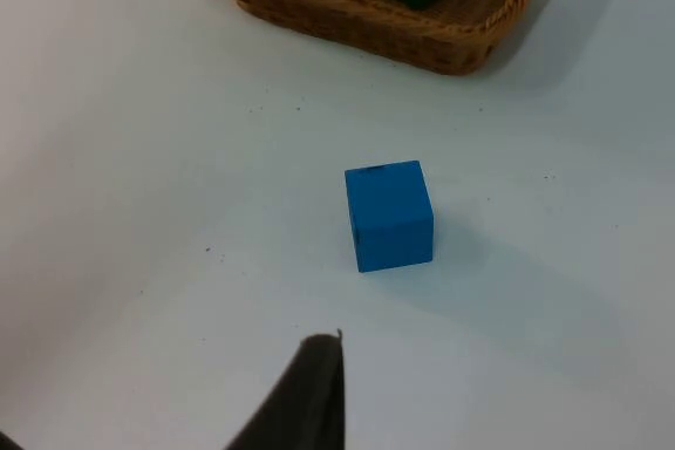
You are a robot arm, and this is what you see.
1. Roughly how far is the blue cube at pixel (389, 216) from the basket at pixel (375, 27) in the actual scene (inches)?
Estimated: 8.0 in.
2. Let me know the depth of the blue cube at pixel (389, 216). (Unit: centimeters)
The depth is 43.5 cm.
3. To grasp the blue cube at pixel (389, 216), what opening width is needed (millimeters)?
Somewhere near 50 mm.
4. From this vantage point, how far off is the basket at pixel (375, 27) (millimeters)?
It's about 574 mm away.
